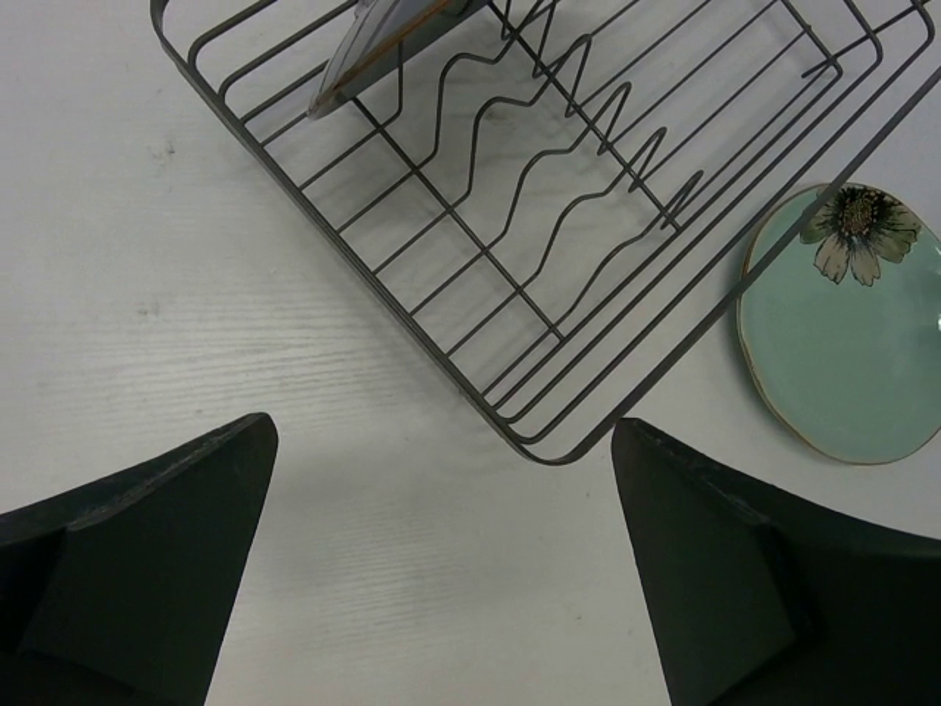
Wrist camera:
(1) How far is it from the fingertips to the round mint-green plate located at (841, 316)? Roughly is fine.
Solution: 38 centimetres.
